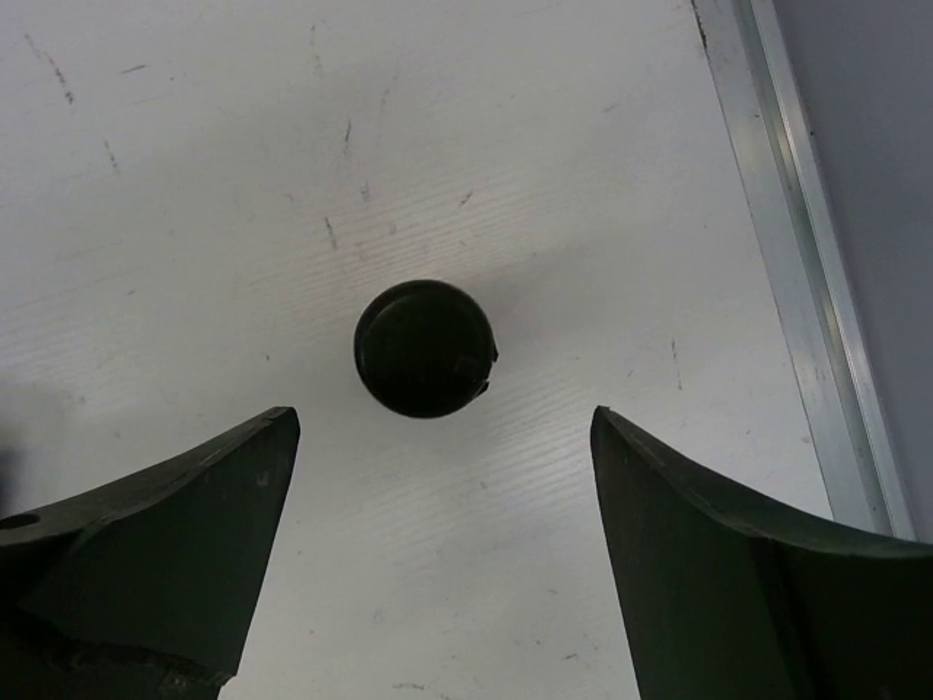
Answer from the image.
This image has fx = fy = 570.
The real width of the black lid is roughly 39 millimetres.
